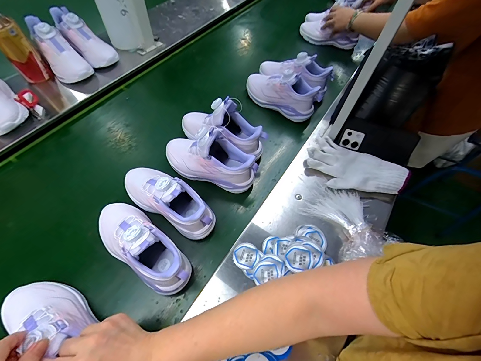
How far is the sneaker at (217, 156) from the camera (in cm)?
50.8
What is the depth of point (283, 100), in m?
0.63
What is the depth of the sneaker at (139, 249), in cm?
41.2
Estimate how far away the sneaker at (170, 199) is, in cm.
46.6
